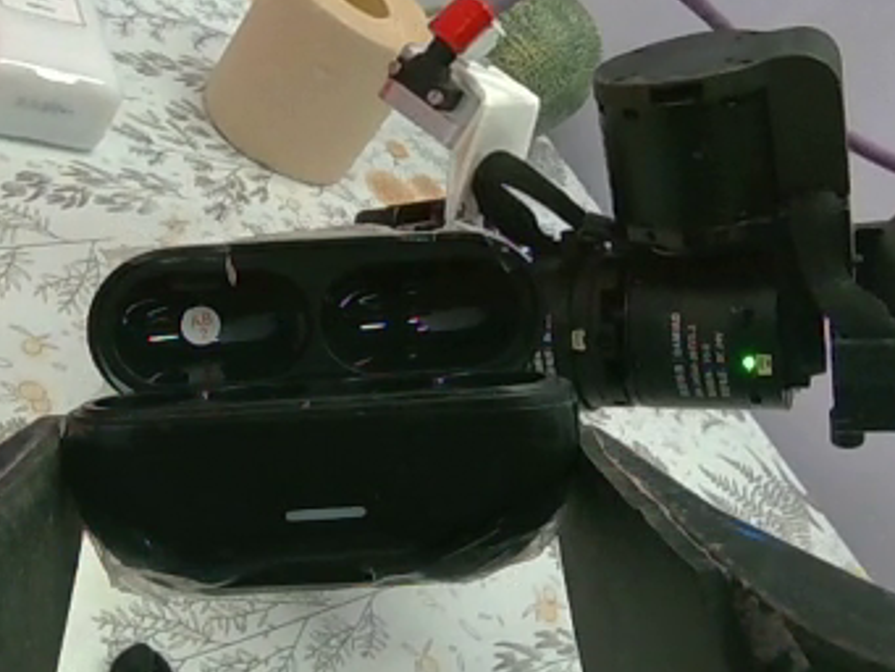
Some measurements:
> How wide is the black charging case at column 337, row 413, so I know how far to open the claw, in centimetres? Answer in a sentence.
The real width of the black charging case at column 337, row 413 is roughly 6.4 centimetres.
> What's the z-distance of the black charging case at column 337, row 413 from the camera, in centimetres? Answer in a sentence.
In this image, the depth of the black charging case at column 337, row 413 is roughly 12.7 centimetres.
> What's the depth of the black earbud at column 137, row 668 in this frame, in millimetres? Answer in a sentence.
The estimated depth of the black earbud at column 137, row 668 from the camera is 364 millimetres.
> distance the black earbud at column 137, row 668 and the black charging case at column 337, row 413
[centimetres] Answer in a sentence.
The straight-line distance between the black earbud at column 137, row 668 and the black charging case at column 337, row 413 is 27.1 centimetres.
